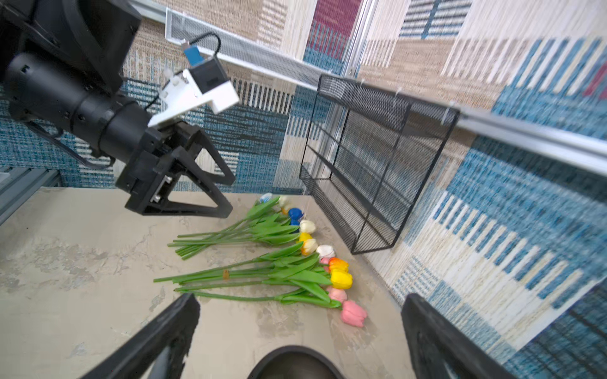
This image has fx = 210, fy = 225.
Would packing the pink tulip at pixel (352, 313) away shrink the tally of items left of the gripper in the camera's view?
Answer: No.
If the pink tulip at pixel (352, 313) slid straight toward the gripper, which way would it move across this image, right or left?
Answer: Left.
